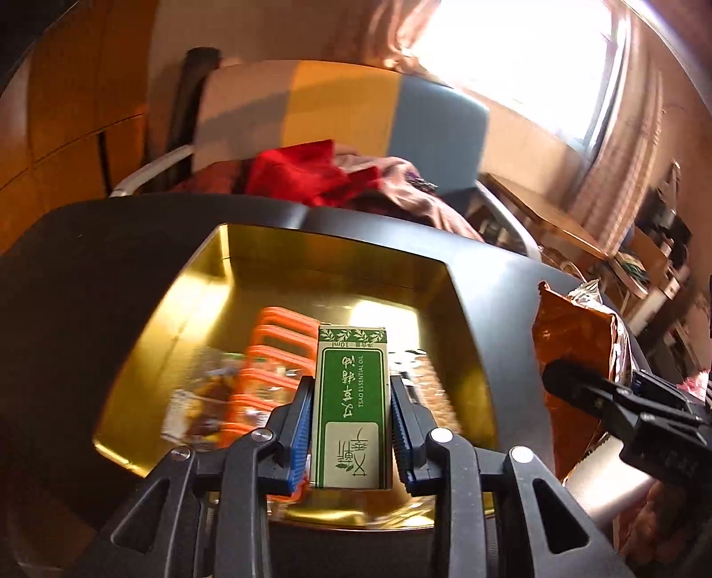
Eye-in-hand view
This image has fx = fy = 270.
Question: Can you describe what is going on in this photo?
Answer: A black gripper is holding a small packaged box above an open container on a dark table, with several other packaged items lying inside the container. Behind the table is a chair with clothes or fabric piled on it, and bright light comes in through a curtained window. Another black gripper is visible at the right, next to a crinkled packet.

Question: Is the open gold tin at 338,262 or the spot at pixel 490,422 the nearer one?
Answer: the spot at pixel 490,422

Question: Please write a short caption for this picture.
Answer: A gripper holds a small green and white box over a gold container on a dark table.

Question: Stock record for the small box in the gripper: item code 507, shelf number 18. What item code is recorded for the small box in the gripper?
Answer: The item code recorded for the small box is 507.

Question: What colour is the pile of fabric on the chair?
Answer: It is mostly bright red, with some pale pink.

